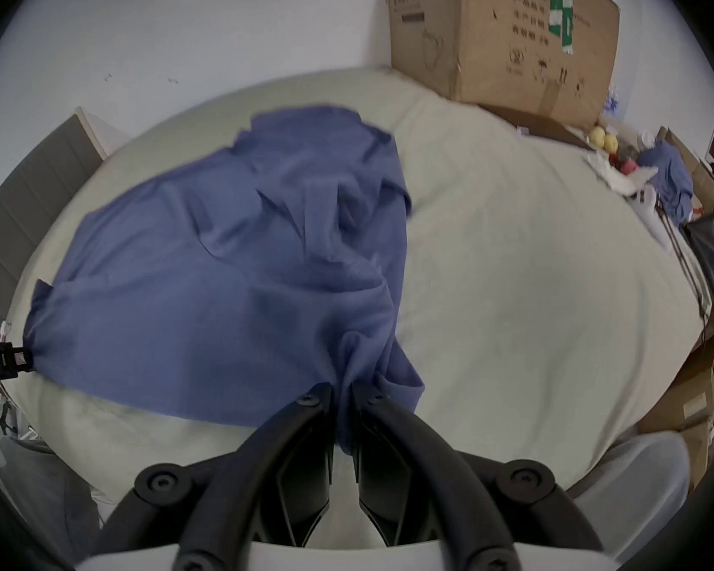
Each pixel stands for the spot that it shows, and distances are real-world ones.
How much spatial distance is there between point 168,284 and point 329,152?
0.20m

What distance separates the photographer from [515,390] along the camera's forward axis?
121 millimetres

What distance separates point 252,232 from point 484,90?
57.0 cm

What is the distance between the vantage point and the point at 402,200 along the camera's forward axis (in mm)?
206

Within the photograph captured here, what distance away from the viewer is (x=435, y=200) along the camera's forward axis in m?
0.21

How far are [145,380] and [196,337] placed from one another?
2.31 inches

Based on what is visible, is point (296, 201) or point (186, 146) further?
point (186, 146)

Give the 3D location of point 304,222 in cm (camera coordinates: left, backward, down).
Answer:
(4.1, -18.2, -4.9)

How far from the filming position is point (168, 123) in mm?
611

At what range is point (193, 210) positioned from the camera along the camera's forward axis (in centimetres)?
21.1

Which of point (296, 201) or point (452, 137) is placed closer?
point (296, 201)

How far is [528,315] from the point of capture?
0.480 ft

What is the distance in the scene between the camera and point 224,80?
661 millimetres

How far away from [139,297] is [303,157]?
8.36 inches

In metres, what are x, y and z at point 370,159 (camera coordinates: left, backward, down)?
(-0.015, -0.231, -0.131)

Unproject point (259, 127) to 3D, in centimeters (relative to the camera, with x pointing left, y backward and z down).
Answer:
(13.9, -28.3, -22.9)

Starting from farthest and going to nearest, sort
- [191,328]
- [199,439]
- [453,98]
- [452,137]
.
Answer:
[453,98]
[452,137]
[191,328]
[199,439]

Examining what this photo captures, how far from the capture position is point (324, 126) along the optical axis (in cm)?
26.7

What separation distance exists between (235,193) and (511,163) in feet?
1.11

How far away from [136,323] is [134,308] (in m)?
0.02

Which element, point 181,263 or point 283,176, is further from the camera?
point 283,176

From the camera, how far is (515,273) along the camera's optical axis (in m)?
0.17

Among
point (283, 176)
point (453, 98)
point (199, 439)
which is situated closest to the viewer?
point (199, 439)
